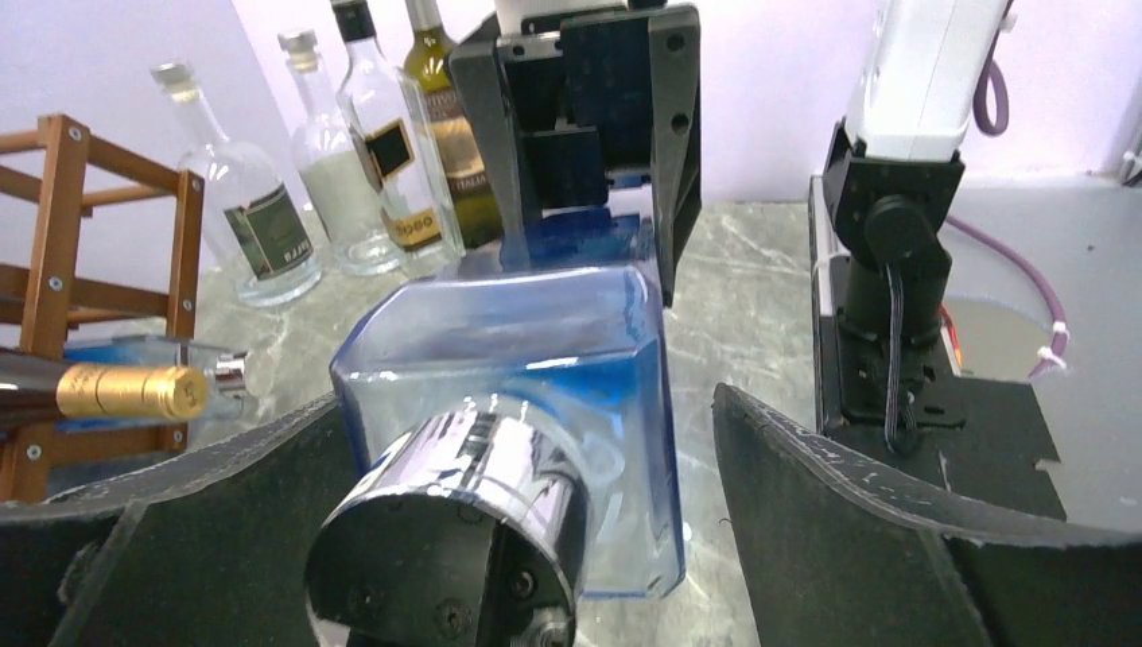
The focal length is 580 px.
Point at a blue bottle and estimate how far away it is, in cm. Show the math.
Position in the image: (501, 384)
Opposite edges: (348, 426), (668, 400)
Span in pixels = √((668 − 348)² + (426 − 400)²) = 321 px
Real span ≈ 5.7 cm
Depth = focal length × real span ÷ span in pixels = 580 × 5.7 ÷ 321 = 10.3 cm
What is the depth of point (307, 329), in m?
0.571
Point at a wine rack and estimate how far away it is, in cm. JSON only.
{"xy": [53, 302], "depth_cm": 36.3}
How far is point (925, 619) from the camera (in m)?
0.062
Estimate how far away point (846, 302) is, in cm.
42.7
